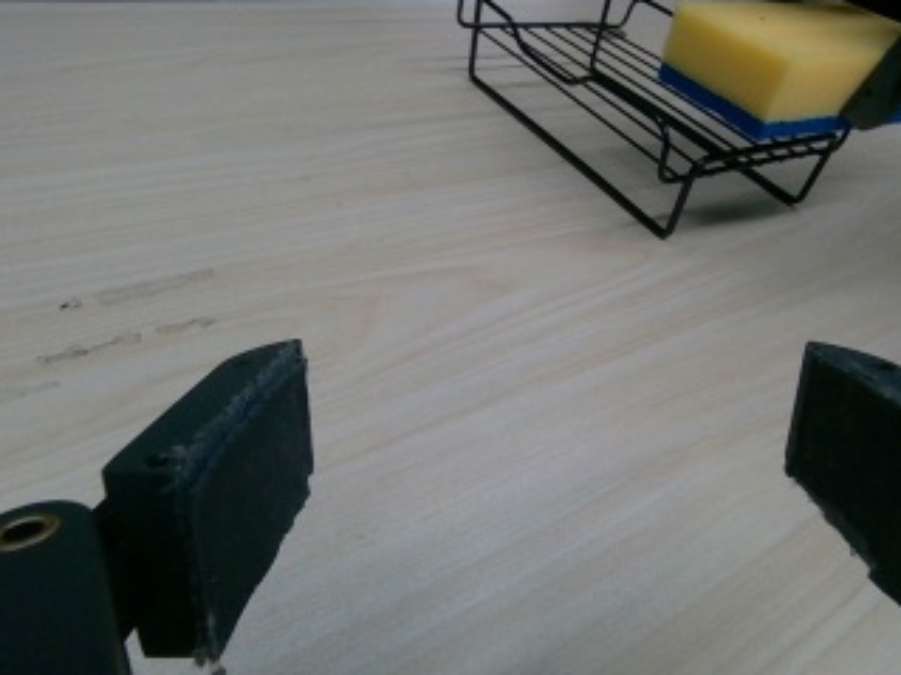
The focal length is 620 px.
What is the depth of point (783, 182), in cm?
36.9
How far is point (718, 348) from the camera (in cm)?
25.1
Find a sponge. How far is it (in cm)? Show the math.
Pixel: (769, 60)
Endpoints: (662, 69), (871, 69)
Size in pixels = 871 - 662 = 209 px
Physical size ~ 8.3 cm
Depth = focal length * physical size / size in pixels = 620 * 8.3 / 209 = 24.6 cm
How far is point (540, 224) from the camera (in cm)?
29.6
